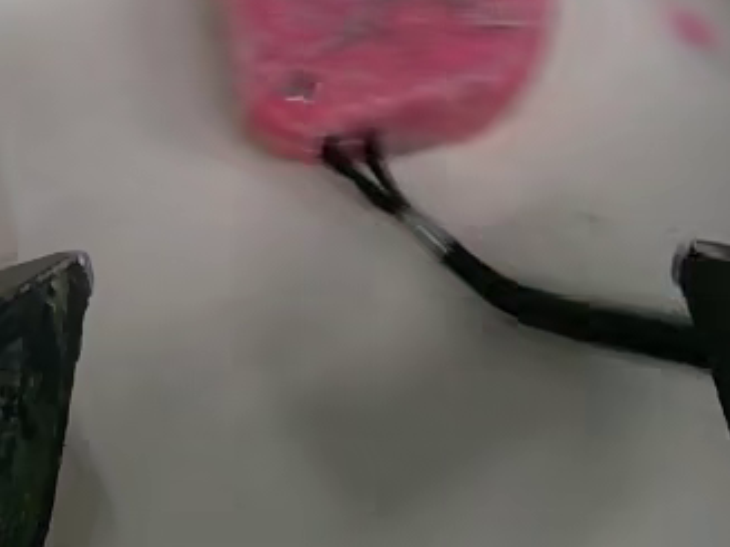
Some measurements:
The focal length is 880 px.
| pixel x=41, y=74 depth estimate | 0.138 m |
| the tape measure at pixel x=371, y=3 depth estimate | 0.137 m |
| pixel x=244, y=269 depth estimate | 0.130 m |
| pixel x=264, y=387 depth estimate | 0.124 m |
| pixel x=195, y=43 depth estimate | 0.144 m |
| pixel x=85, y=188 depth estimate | 0.131 m |
